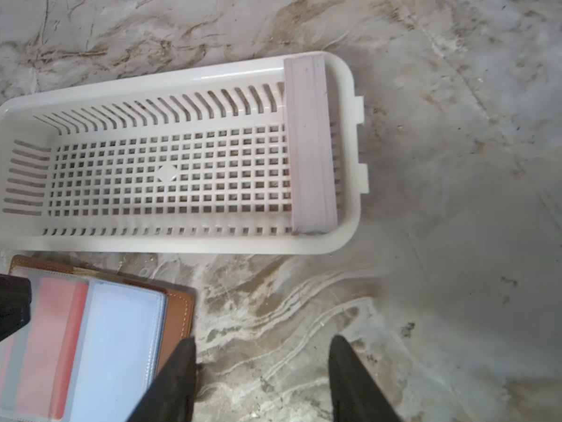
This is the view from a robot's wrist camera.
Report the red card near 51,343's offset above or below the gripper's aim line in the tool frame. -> Shift 11.6 centimeters down.
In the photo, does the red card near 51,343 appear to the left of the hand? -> yes
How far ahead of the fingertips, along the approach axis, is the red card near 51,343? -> The red card near 51,343 is 9.1 centimeters ahead.
